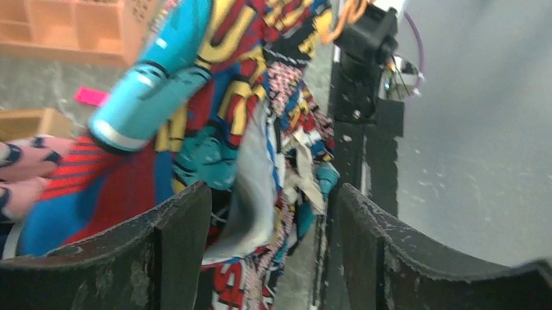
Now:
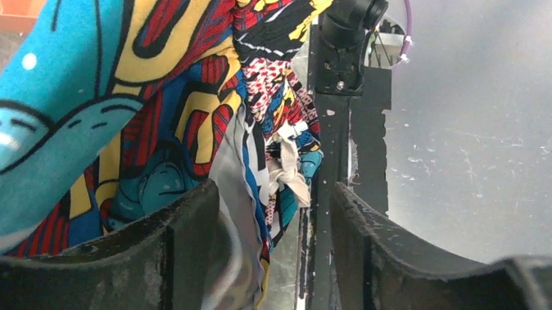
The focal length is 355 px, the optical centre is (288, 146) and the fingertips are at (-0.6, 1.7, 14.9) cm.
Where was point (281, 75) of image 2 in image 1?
[295, 81]
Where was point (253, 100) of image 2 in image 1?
[274, 96]
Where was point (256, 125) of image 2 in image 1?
[277, 119]
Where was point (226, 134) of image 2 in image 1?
[254, 115]
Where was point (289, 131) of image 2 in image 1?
[304, 137]
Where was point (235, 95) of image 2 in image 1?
[261, 88]
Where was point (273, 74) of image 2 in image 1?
[289, 77]
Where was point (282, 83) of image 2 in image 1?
[297, 90]
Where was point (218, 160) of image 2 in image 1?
[247, 136]
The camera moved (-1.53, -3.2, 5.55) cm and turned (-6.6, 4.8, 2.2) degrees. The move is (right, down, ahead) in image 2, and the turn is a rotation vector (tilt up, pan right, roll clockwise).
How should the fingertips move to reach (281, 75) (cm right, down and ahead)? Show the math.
Same point in image 1: (295, 81)
Lens distortion: small
Corrected for the turn = (295, 81) rotated by (6.6, -4.8, -2.2) degrees = (262, 38)
Parallax in y = 38 − 75 = -37 px
Pixels from centre = 38 − 146 = -108 px
Depth = (focal length × move down − pixels from centre × move ahead) / parallax = (355 × (-3.2) − (-108) × 5.55) / (-37) = (-1136 − (-599.4)) / (-37) = -536.6 / (-37) = 14.5 cm
Right of the camera = (x − centre x) × depth / focal length = (281 − 288) × 14.5 / 355 = -0.3 cm
Down from the camera = (y − centre y) × depth / focal length = (75 − 146) × 14.5 / 355 = -2.9 cm
Offset = (right, down, depth) − fingertips = (-0.3, -2.9, 14.5) − (-0.6, 1.7, 14.9) = (0.3, -4.6, -0.4) cm
Between the fingers? no
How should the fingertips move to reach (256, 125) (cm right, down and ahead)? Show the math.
Same point in image 1: (277, 119)
Lens distortion: small
Corrected for the turn = (277, 119) rotated by (6.6, -4.8, -2.2) degrees = (245, 78)
Parallax in y = 78 − 125 = -47 px
Pixels from centre = 78 − 146 = -68 px
Depth = (focal length × move down − pixels from centre × move ahead) / parallax = (355 × (-3.2) − (-68) × 5.55) / (-47) = (-1136 − (-377.4)) / (-47) = -758.6 / (-47) = 16.1 cm
Right of the camera = (x − centre x) × depth / focal length = (256 − 288) × 16.1 / 355 = -1.5 cm
Down from the camera = (y − centre y) × depth / focal length = (125 − 146) × 16.1 / 355 = -1.0 cm
Offset = (right, down, depth) − fingertips = (-1.5, -1.0, 16.1) − (-0.6, 1.7, 14.9) = (-0.9, -2.7, 1.2) cm
Between the fingers? no
